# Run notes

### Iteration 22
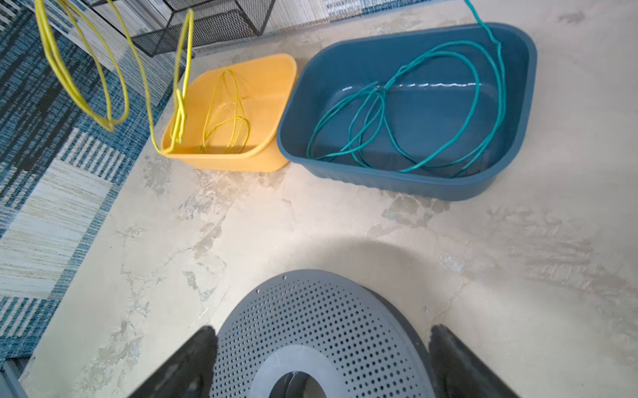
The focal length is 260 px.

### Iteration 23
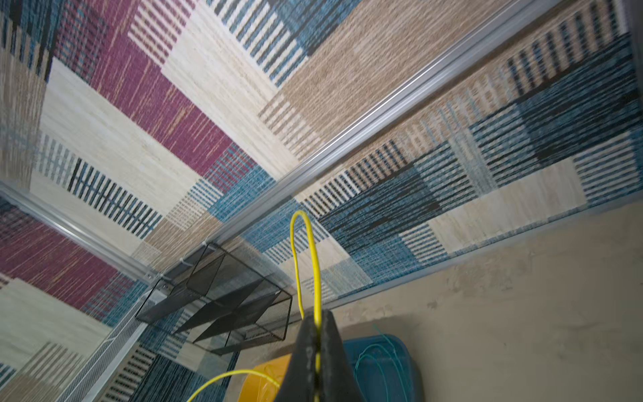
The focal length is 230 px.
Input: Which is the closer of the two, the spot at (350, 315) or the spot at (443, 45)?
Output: spot at (443, 45)
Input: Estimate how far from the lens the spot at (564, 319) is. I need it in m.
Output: 0.343
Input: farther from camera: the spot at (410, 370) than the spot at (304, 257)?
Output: no
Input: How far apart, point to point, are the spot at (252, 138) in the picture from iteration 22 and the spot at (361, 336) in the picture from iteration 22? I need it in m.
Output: 0.340
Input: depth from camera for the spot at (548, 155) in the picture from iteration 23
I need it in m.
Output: 0.394
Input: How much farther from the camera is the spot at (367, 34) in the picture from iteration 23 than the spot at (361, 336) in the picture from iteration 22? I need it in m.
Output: 0.147
